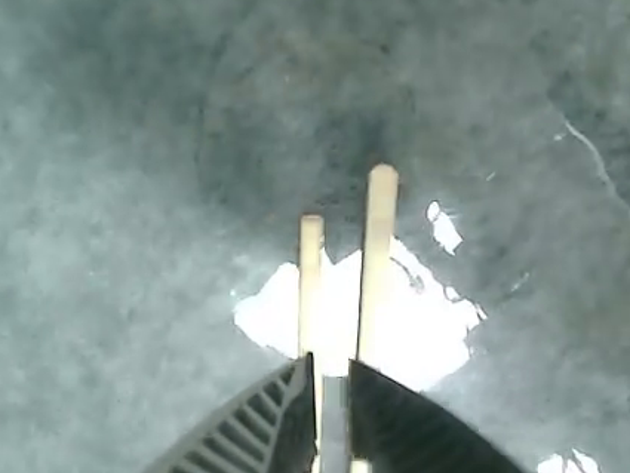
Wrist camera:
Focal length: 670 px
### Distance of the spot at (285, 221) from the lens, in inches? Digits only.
5.3

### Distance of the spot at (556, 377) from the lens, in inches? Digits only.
6.1

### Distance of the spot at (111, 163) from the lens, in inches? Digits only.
5.1

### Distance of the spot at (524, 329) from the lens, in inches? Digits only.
5.8

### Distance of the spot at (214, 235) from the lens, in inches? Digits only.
5.4

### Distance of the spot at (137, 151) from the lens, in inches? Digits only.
5.1

